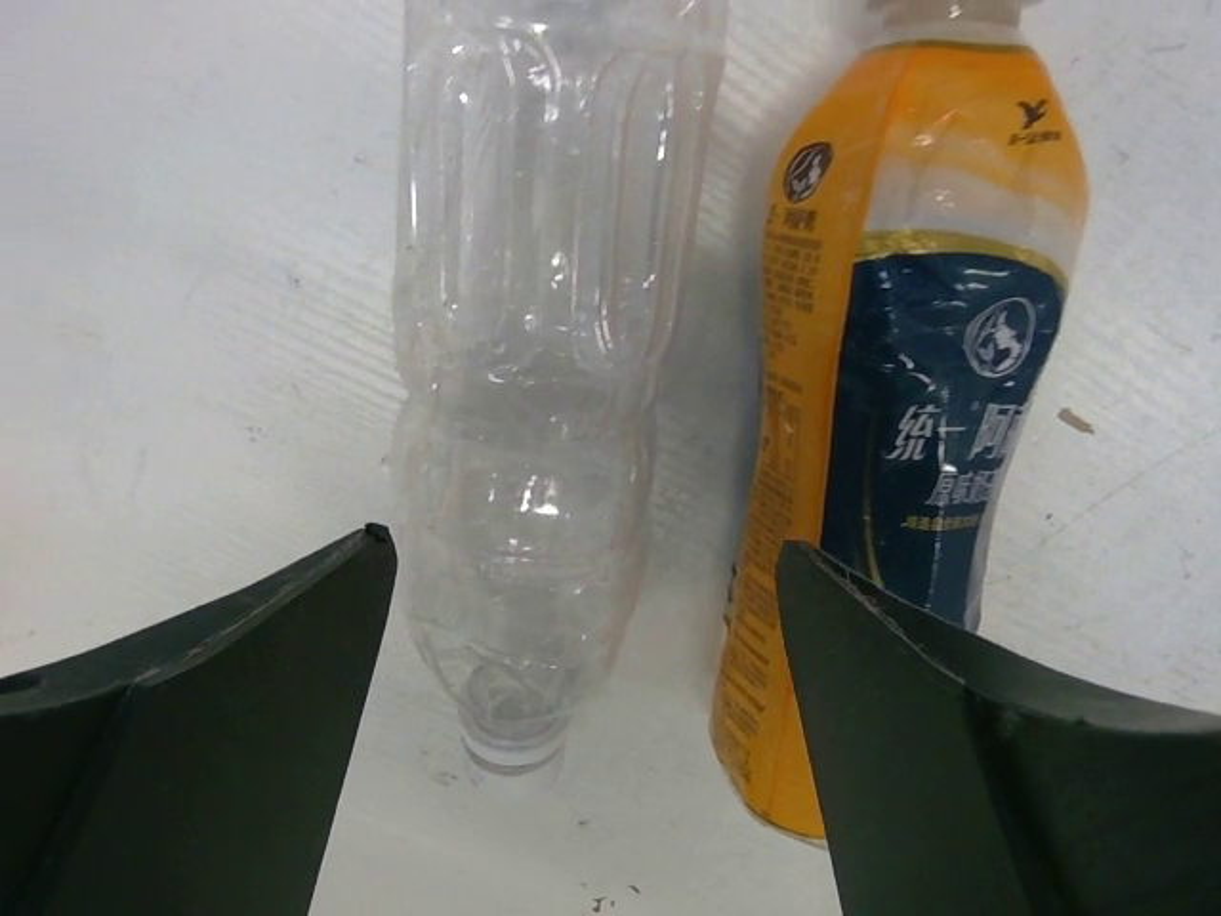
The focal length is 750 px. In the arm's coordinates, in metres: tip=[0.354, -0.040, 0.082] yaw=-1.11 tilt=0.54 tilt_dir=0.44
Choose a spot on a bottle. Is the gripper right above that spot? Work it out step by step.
Bottle: at (930, 195)
Where the gripper would land: (588, 444)
Offset right in the picture ≈ 0.063 m
Offset up in the picture ≈ 0.067 m
Picture right, in the arm's axes = (cos(yaw), sin(yaw)) = (cos(-1.11), sin(-1.11)) = (0.445, -0.896)
Picture up, in the arm's axes = (-sin(yaw), cos(yaw)) = (0.896, 0.445)
Move = offset right × picture right + offset up × picture up = 0.063 × (0.445, -0.896) + 0.067 × (0.896, 0.445) = (0.088, -0.027) m
Target = tip + move = (0.354, -0.040) + (0.088, -0.027) = (0.442, -0.067) m
Length of the move = √(0.088² + (-0.027)²) = 0.092 m
Lined up (within 0.02 m)? 0.092 ≥ 0.02, so no
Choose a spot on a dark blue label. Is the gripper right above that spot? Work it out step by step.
Dark blue label: at (951, 333)
Where the gripper would land: (588, 444)
Offset right in the picture ≈ 0.072 m
Offset up in the picture ≈ 0.042 m
Picture right, in the arm's axes = (cos(yaw), sin(yaw)) = (cos(-1.11), sin(-1.11)) = (0.445, -0.896)
Picture up, in the arm's axes = (-sin(yaw), cos(yaw)) = (0.896, 0.445)
Move = offset right × picture right + offset up × picture up = 0.072 × (0.445, -0.896) + 0.042 × (0.896, 0.445) = (0.070, -0.046) m
Target = tip + move = (0.354, -0.040) + (0.070, -0.046) = (0.424, -0.086) m
Length of the move = √(0.070² + (-0.046)²) = 0.084 m
Lined up (within 0.02 m)? 0.084 ≥ 0.02, so no
